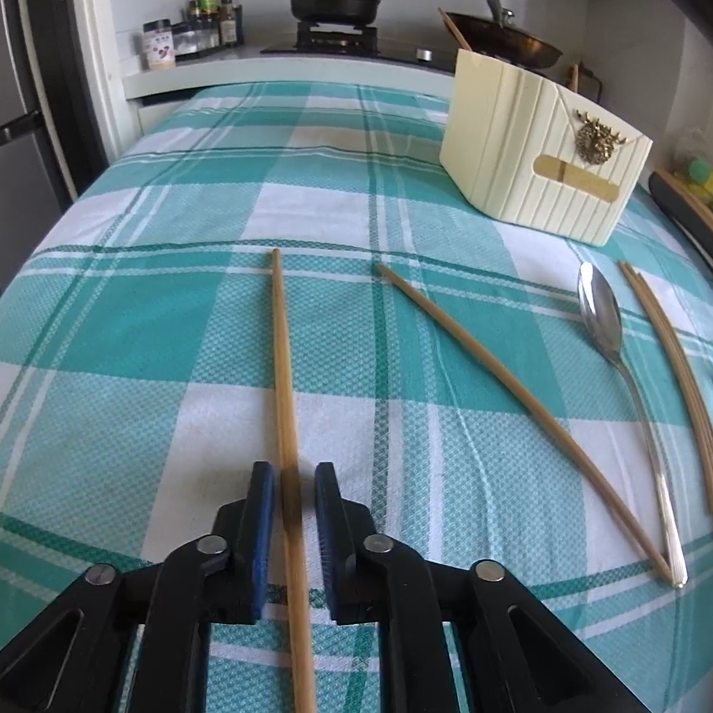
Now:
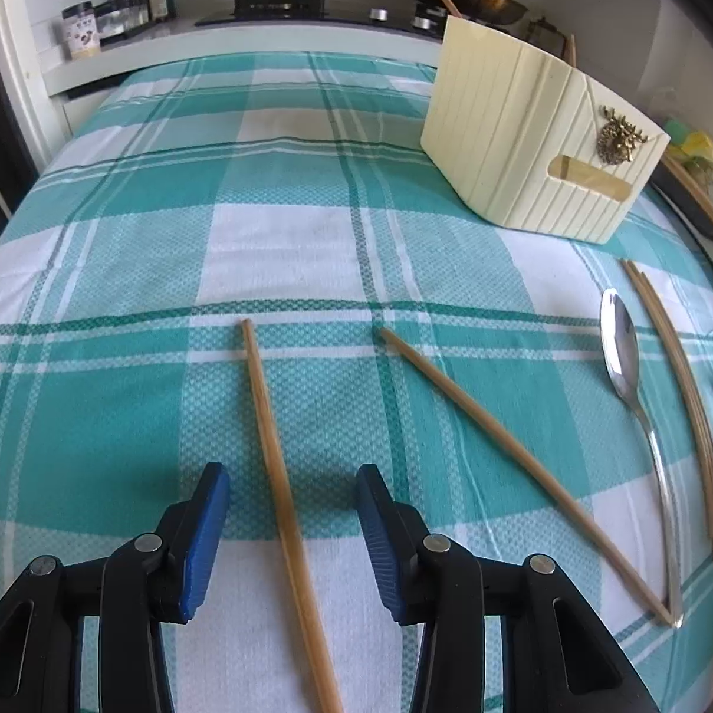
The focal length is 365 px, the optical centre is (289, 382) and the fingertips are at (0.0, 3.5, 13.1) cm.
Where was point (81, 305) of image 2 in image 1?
[149, 237]
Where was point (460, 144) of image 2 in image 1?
[463, 152]
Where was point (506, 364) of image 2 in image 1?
[485, 305]
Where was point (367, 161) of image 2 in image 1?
[390, 167]
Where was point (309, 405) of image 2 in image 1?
[314, 305]
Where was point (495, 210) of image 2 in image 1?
[491, 204]
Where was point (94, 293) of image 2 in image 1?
[160, 231]
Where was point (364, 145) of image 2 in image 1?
[390, 157]
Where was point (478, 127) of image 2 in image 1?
[475, 135]
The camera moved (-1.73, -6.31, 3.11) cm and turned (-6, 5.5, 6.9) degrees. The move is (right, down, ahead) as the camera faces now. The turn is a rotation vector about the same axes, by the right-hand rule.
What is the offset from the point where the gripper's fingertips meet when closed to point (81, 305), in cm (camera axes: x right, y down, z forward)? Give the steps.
In image 1: (149, 237)
Lens distortion: too large to triangulate
Depth: about 15.6 cm
Right of the camera: about -10.2 cm
Down from the camera: about -3.8 cm
From the fingertips = (right, down, depth) - fingertips = (-10.2, -3.8, 15.6) - (0.0, 3.5, 13.1) = (-10.2, -7.3, 2.5) cm
Is that point where the fingertips would close? no
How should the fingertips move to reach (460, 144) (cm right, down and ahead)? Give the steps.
In image 1: (463, 152)
Lens distortion: too large to triangulate
Depth: about 18.3 cm
Right of the camera: about 11.2 cm
Down from the camera: about -15.7 cm
From the fingertips = (right, down, depth) - fingertips = (11.2, -15.7, 18.3) - (0.0, 3.5, 13.1) = (11.2, -19.2, 5.2) cm
Is that point where the fingertips would close? no
